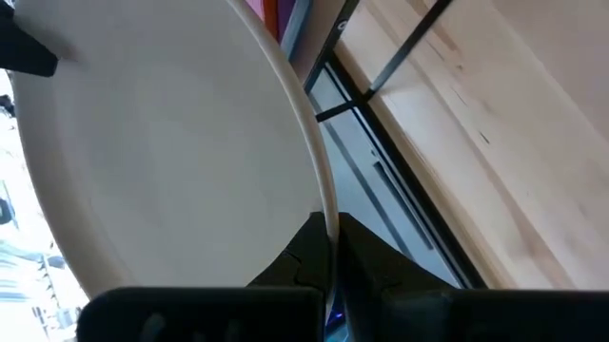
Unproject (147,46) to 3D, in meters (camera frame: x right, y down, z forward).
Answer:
(-0.067, -0.054, 0.129)

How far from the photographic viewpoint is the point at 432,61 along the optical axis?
31.8cm

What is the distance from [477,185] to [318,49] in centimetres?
22.7

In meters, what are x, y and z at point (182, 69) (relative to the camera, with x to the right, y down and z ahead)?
(-0.051, -0.043, 0.127)

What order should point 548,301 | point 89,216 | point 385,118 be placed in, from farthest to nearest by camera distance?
point 385,118 → point 89,216 → point 548,301

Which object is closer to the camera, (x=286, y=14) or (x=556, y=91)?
(x=286, y=14)

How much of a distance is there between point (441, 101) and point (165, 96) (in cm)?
28.3

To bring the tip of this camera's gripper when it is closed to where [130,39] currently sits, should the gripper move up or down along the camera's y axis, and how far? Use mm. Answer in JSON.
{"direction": "up", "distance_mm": 77}

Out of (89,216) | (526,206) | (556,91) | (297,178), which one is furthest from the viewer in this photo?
(526,206)

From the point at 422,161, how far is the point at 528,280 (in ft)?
0.55

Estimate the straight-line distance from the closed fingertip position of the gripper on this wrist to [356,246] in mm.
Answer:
32

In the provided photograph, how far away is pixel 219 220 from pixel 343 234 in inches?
3.24

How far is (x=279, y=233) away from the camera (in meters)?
0.13

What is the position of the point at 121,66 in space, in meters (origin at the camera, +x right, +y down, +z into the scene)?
(-0.087, -0.050, 0.143)

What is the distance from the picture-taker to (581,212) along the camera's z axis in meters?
0.26

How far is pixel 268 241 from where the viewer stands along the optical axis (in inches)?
5.27

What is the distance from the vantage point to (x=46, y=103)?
16.5cm

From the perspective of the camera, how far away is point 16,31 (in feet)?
0.46

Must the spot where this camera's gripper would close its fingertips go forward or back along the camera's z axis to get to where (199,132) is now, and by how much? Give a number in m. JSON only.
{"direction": "forward", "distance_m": 0.028}

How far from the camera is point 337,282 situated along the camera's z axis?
91 millimetres

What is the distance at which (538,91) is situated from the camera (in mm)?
249

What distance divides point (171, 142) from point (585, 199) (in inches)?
12.35

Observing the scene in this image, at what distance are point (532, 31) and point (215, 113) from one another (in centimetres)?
25.6

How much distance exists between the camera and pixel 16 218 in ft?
9.24

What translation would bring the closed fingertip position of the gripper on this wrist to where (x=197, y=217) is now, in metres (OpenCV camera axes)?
(-0.066, 0.003, 0.049)

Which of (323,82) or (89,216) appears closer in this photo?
(89,216)

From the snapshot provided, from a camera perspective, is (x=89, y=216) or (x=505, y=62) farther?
(x=505, y=62)
